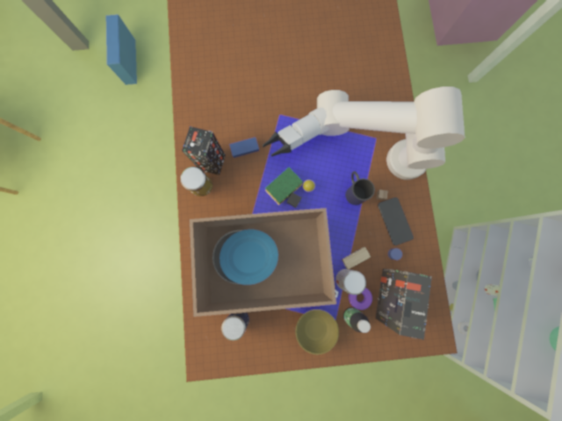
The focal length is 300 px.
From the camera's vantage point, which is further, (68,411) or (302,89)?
(68,411)

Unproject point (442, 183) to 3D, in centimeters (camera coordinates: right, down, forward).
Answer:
(105.7, -17.6, 199.2)

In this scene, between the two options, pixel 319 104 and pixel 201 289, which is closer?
pixel 201 289

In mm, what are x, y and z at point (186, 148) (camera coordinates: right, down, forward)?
(-260, -171, 837)

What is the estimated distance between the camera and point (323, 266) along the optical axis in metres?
0.932

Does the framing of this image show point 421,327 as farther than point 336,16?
No

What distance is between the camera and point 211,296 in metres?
0.974

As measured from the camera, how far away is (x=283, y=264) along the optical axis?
989 mm

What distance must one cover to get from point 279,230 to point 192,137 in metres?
0.395

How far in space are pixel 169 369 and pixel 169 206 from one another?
992 millimetres

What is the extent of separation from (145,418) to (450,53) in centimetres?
306.8

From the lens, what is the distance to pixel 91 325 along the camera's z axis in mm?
1855

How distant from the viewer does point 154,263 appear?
6.267 ft

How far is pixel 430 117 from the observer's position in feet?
2.253

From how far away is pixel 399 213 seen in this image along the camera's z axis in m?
1.010

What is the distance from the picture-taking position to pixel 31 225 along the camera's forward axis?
76.39 inches

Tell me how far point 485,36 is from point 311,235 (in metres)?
2.113
